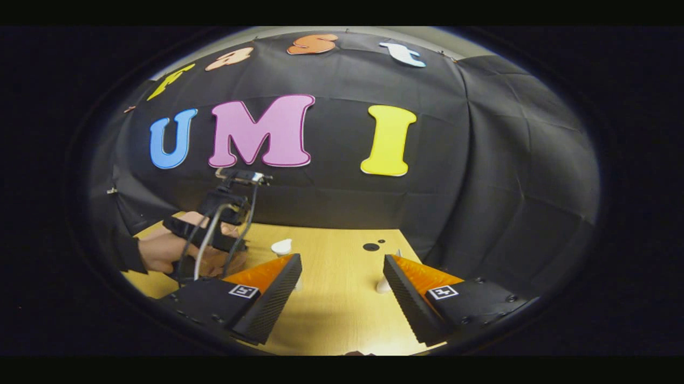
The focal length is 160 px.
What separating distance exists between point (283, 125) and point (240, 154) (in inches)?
7.09

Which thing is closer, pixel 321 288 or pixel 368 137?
pixel 321 288

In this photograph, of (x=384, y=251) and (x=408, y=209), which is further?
(x=408, y=209)

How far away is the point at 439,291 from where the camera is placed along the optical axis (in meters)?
0.061

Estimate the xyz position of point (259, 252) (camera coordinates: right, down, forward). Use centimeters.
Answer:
(-25.3, 20.6, 41.8)

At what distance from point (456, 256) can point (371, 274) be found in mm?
492

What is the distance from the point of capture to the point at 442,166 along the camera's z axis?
50.7 centimetres

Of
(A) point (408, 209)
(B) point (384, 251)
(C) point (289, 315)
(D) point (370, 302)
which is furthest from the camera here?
(A) point (408, 209)

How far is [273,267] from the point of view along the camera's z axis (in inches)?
4.22

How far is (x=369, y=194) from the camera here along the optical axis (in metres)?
0.542

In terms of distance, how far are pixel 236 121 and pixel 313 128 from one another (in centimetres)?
27.2

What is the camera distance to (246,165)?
46.6 centimetres

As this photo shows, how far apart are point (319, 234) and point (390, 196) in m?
0.294

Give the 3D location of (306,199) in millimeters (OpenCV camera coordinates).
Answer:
(-119, 26, 538)

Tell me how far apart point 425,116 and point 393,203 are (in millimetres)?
375

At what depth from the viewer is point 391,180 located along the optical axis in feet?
1.718

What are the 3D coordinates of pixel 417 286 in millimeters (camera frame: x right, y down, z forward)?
(48, 67, 77)

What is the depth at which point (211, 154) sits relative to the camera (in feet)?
1.404

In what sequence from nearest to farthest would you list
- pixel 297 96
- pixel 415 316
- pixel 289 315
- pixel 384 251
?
1. pixel 415 316
2. pixel 289 315
3. pixel 297 96
4. pixel 384 251

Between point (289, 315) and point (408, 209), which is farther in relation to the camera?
point (408, 209)

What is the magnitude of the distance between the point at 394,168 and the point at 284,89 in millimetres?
463

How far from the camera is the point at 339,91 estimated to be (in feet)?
1.290

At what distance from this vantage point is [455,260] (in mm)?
544
